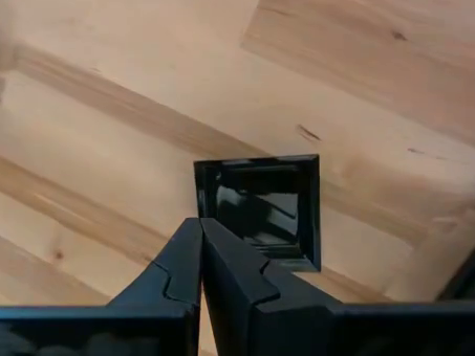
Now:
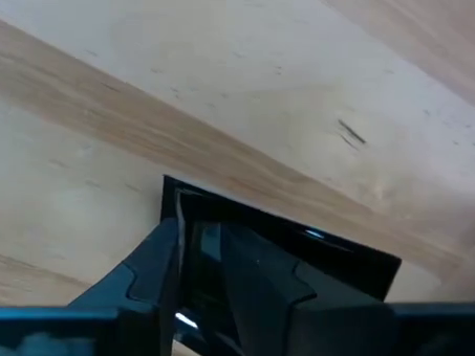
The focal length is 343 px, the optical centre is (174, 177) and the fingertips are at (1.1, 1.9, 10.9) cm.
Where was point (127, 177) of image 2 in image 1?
[174, 161]
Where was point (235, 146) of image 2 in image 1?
[235, 142]
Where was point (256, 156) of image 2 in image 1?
[249, 148]
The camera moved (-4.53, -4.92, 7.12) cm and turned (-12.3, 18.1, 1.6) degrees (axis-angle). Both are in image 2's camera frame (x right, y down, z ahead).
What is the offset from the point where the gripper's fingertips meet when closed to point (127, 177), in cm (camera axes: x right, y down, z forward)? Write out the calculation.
In image 1: (174, 161)
Lens distortion: small
With the camera's turn undone = (174, 161) rotated by (12.3, -18.1, -1.6) degrees = (58, 83)
Shift in y = 83 - 177 = -94 px
Pixels from centre = 83 - 177 = -94 px
Depth = (focal length * move down - pixels from centre * move ahead) / shift = (343 * (-4.92) - (-94) * 7.12) / (-94) = (-1687.56 - (-669.28)) / (-94) = -1018.28 / (-94) = 10.8 cm
Right of the camera = (x - centre x) * depth / focal length = (127 - 174) * 10.8 / 343 = -1.5 cm
Down from the camera = (y - centre y) * depth / focal length = (177 - 177) * 10.8 / 343 = 0.0 cm
From the fingertips = (right, down, depth) - fingertips = (-1.5, 0.0, 10.8) - (1.1, 1.9, 10.9) = (-2.6, -1.9, -0.1) cm
If I closed now, would that point be between the fingertips? maybe
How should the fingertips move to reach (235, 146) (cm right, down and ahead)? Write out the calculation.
In image 1: (235, 142)
Lens distortion: small
With the camera's turn undone = (235, 142) rotated by (12.3, -18.1, -1.6) degrees = (123, 64)
Shift in x = 123 - 235 = -112 px
Pixels from centre = 123 - 174 = -51 px
Depth = (focal length * move right - pixels from centre * move ahead) / shift = (343 * (-4.53) - (-51) * 7.12) / (-112) = (-1553.79 - (-363.12)) / (-112) = -1190.67 / (-112) = 10.6 cm
Right of the camera = (x - centre x) * depth / focal length = (235 - 174) * 10.6 / 343 = 1.9 cm
Down from the camera = (y - centre y) * depth / focal length = (146 - 177) * 10.6 / 343 = -1.0 cm
From the fingertips = (right, down, depth) - fingertips = (1.9, -1.0, 10.6) - (1.1, 1.9, 10.9) = (0.8, -2.9, -0.3) cm
If I closed now, would that point be between the fingertips? no
